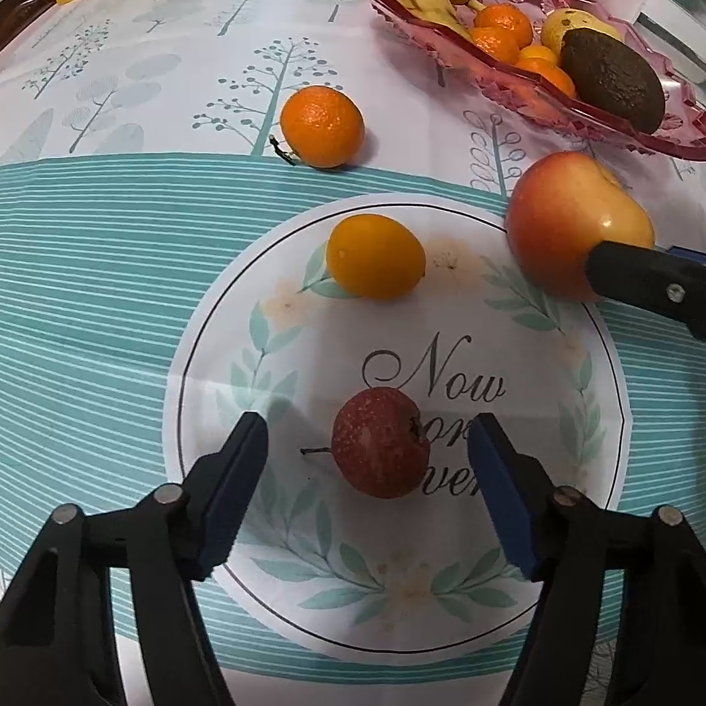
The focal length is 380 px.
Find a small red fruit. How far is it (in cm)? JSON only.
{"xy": [380, 446], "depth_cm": 10.4}
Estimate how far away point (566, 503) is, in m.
0.07
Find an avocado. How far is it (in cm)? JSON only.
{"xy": [613, 79], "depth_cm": 14.6}
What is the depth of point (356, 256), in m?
0.13
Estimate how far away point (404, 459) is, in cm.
10.5
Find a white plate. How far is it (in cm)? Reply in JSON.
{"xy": [353, 575], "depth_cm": 11.7}
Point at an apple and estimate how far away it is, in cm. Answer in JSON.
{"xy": [569, 204], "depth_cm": 12.0}
